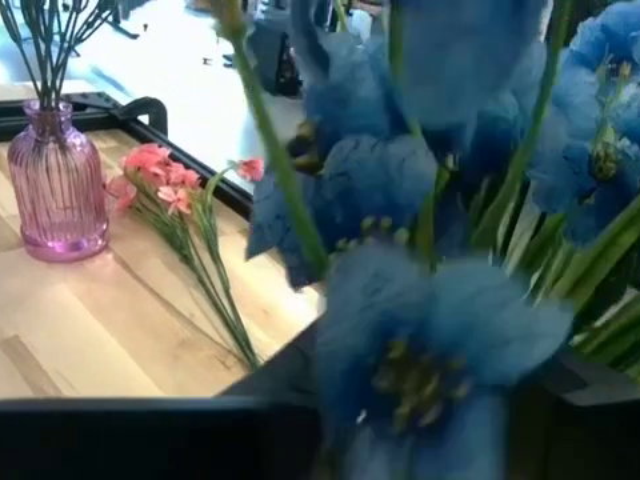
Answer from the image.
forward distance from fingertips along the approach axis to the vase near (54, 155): 236 mm
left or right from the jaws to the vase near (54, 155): left
